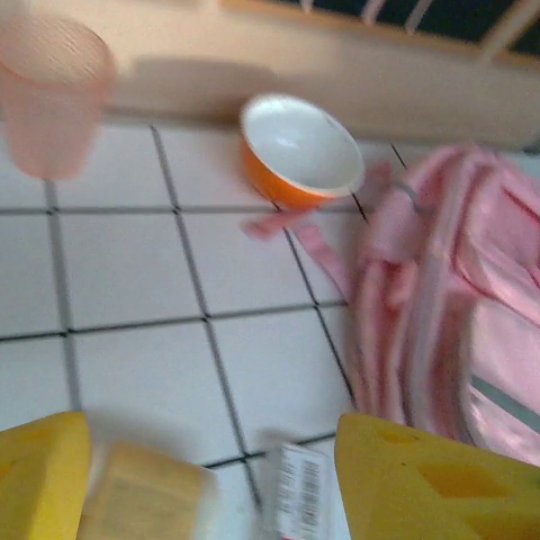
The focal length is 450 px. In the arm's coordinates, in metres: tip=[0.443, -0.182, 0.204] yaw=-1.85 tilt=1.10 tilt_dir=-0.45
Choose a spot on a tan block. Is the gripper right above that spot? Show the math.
Tan block: at (145, 493)
Where the gripper would land: (106, 514)
Offset right in the picture ≈ 0.018 m
Offset up in the picture ≈ 0.010 m
Picture right, in the arm's axes = (cos(yaw), sin(yaw)) = (cos(-1.85), sin(-1.85)) = (-0.276, -0.961)
Picture up, in the arm's axes = (-sin(yaw), cos(yaw)) = (0.961, -0.276)
Move = offset right * picture right + offset up * picture up = 0.018 * (-0.276, -0.961) + 0.010 * (0.961, -0.276) = (0.005, -0.020) m
New position = tip + move = (0.443, -0.182) + (0.005, -0.020) = (0.448, -0.202) m
Distance to move = sqrt(0.005^2 + (-0.020)^2) = 0.021 m
Lined up (within 0.02 m)? 0.021 >= 0.02, so no
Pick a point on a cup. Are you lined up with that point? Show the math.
Cup: at (51, 95)
Where the gripper would land: (106, 514)
Offset right in the picture ≈ -0.073 m
Offset up in the picture ≈ 0.228 m
Picture right, in the arm's axes = (cos(yaw), sin(yaw)) = (cos(-1.85), sin(-1.85)) = (-0.276, -0.961)
Picture up, in the arm's axes = (-sin(yaw), cos(yaw)) = (0.961, -0.276)
Move = offset right * picture right + offset up * picture up = -0.073 * (-0.276, -0.961) + 0.228 * (0.961, -0.276) = (0.239, 0.007) m
New position = tip + move = (0.443, -0.182) + (0.239, 0.007) = (0.682, -0.175) m
Distance to move = sqrt(0.239^2 + 0.007^2) = 0.239 m
Lined up (within 0.02 m)? 0.239 >= 0.02, so no
